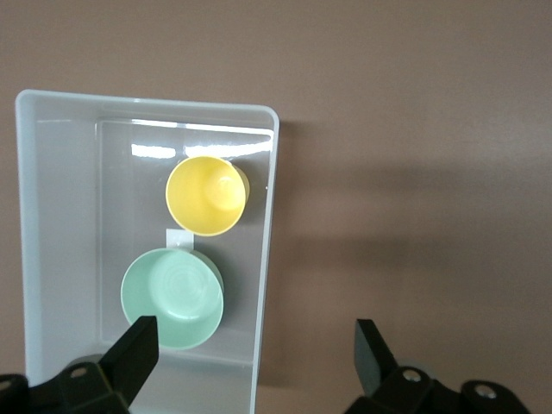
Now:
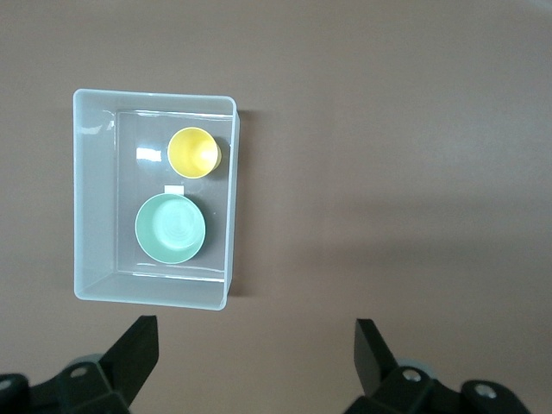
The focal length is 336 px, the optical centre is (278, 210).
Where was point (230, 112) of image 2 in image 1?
[268, 126]
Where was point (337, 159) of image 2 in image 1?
[426, 197]
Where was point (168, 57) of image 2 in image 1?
[171, 37]
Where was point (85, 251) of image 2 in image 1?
[46, 334]
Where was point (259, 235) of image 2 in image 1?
[302, 305]
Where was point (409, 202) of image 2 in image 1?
[534, 265]
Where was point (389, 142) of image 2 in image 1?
[510, 174]
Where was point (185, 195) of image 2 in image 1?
[195, 245]
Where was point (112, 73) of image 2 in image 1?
[88, 62]
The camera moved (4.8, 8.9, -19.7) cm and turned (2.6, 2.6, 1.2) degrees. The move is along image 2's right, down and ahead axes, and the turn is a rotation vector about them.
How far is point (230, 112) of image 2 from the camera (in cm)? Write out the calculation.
Match in image 1: (268, 126)
Lens distortion: small
With the camera's turn undone = (268, 126) rotated by (-2.6, -2.6, -1.2) degrees = (251, 142)
Parallax in y = 142 - 112 = 30 px
Pixels from centre = 142 - 210 = -68 px
Depth = (focal length * move down - pixels from centre * move ahead) / parallax = (336 * 8.9 - (-68) * (-19.7)) / 30 = (2990.4 - 1339.6) / 30 = 1650.8 / 30 = 55.0 cm
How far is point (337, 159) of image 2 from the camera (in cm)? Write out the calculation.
Match in image 1: (426, 197)
Lens distortion: small
With the camera's turn undone = (426, 197) rotated by (-2.6, -2.6, -1.2) degrees = (408, 209)
Parallax in x = 408 - 337 = 71 px
Pixels from centre = 408 - 278 = 130 px
Depth = (focal length * move right - pixels from centre * move ahead) / parallax = (336 * 4.8 - 130 * (-19.7)) / 71 = (1612.8 - (-2561)) / 71 = 4173.8 / 71 = 58.8 cm
